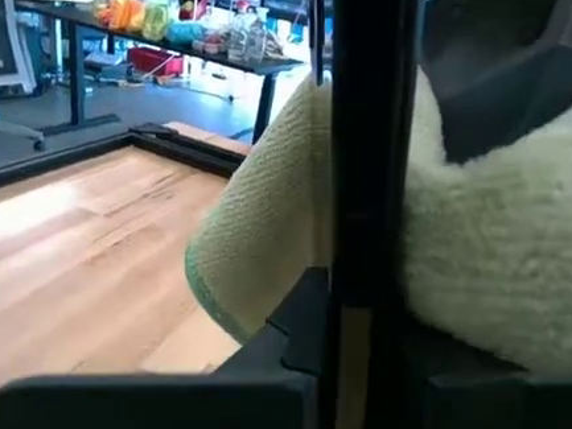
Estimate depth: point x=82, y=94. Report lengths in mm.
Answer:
3304
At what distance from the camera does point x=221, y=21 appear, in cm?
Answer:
227.4
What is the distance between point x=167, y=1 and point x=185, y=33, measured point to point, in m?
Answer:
0.201
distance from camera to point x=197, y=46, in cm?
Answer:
225.3
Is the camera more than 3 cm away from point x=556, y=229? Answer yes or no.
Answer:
Yes.
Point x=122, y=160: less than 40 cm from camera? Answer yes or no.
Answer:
No.
